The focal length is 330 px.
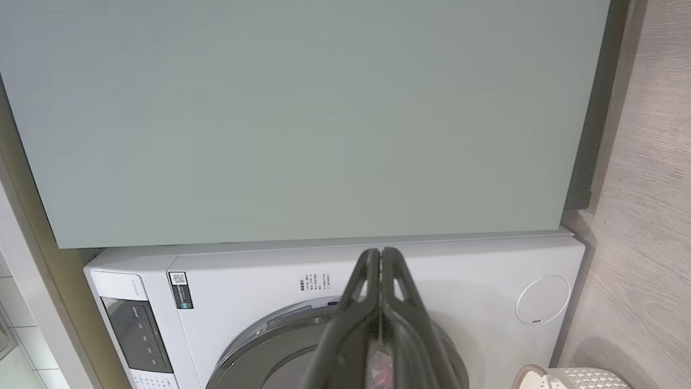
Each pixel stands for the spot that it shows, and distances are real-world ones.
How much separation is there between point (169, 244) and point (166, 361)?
232 millimetres

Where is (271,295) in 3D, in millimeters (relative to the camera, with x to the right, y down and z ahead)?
(-122, 167, 545)

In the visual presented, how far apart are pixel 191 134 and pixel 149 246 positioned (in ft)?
0.691

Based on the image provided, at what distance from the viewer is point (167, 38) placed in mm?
454

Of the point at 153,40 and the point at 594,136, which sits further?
the point at 594,136

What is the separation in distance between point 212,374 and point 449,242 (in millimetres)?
463

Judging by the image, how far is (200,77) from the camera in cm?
46.7

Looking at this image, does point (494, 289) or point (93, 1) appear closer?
point (93, 1)

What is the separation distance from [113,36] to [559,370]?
0.813m

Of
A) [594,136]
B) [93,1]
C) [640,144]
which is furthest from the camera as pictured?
[594,136]

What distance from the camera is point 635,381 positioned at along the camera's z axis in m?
0.462

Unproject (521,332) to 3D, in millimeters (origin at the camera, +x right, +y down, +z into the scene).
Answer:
(356, 278, 607)

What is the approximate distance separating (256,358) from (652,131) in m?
0.740

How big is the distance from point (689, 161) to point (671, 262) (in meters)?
0.149

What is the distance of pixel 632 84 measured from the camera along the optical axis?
51.1 centimetres

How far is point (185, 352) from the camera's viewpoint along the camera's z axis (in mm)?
574

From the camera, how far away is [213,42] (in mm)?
457

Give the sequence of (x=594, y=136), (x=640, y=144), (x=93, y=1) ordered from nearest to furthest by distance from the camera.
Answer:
(x=93, y=1), (x=640, y=144), (x=594, y=136)

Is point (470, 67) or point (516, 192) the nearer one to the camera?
point (470, 67)

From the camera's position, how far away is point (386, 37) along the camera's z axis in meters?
0.465

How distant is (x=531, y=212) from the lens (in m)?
0.544

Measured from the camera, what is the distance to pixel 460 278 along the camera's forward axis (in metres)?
0.558

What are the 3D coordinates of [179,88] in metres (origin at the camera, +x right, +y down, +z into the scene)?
(-0.216, -0.137, 0.470)
